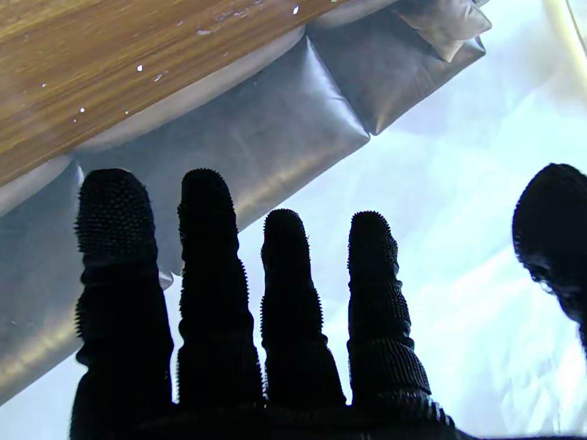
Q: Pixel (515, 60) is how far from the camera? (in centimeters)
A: 73.2 cm
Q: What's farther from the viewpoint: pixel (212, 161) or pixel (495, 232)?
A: Pixel (495, 232)
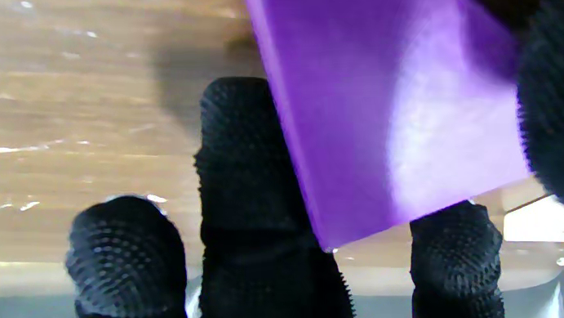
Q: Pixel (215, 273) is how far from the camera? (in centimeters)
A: 8.8 cm
